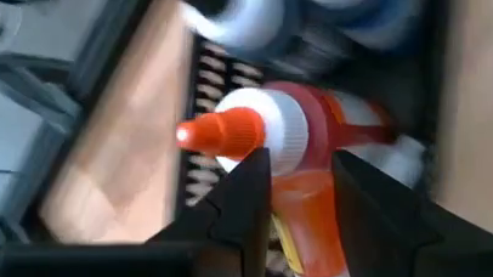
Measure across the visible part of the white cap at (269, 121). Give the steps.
True size ≈ 2.6 cm
Edge pixels: (240, 89), (302, 157)
Apparent size = √((302 − 240)² + (157 − 89)²) = 92 px
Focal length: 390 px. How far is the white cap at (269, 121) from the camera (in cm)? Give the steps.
Depth = focal length × true size / apparent size = 390 × 2.6 / 92 = 11.0 cm
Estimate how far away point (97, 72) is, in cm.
26.4
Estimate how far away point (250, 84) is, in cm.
20.5
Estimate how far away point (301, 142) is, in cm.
11.1
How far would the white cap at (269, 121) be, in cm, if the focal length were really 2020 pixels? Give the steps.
Depth = focal length × true size / apparent size = 2020 × 2.6 / 92 = 57.1 cm
